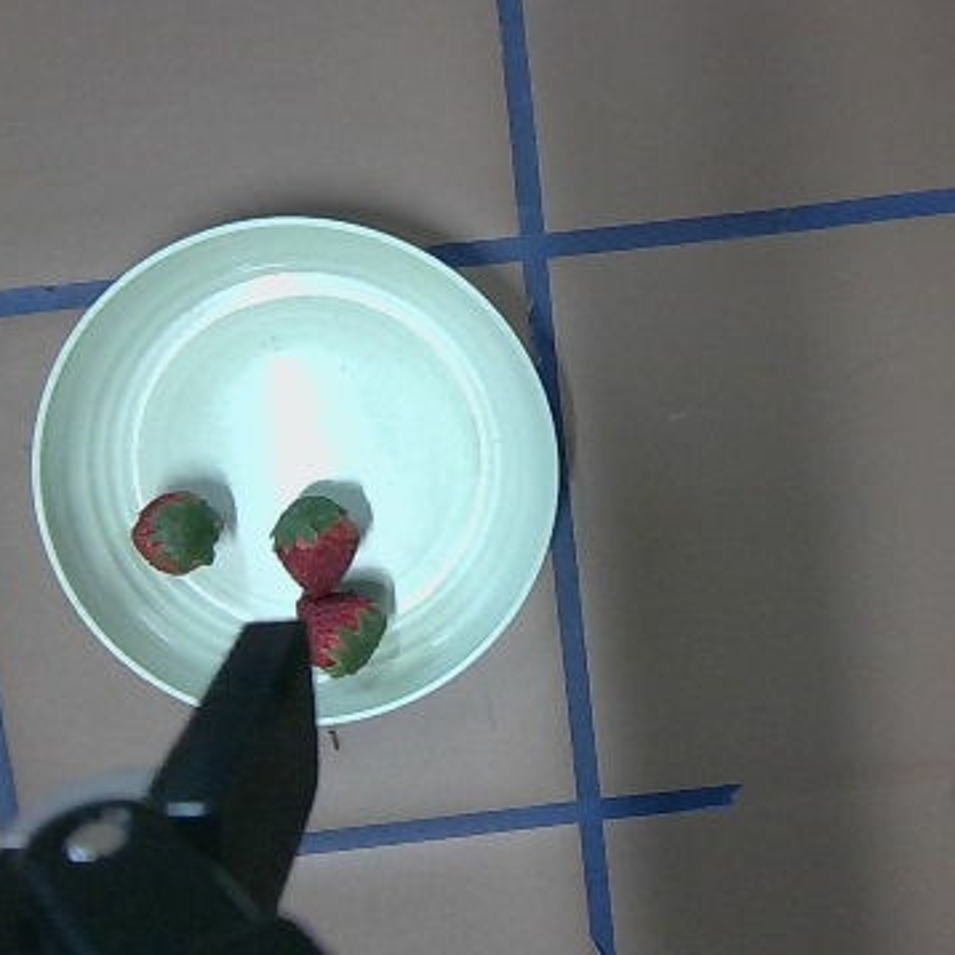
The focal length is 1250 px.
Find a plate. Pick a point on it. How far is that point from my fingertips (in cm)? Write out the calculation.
Where the fingertips would meet: pixel (684, 655), depth ~ 15.9 cm
Plate: pixel (273, 358), depth ~ 48.5 cm
Ahead = object depth - fingertip depth = 48.5 - 15.9 = 32.6 cm
Right of the fingertips ~ -13.6 cm
Down from the fingertips ~ -3.6 cm
Total distance = sqrt(ahead**2 + right**2 + down**2) = sqrt(32.6**2 + (-13.6)**2 + (-3.6)**2) = 35.5 cm
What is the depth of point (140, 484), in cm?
48.9
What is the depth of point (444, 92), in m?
0.478
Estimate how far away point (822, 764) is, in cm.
52.4
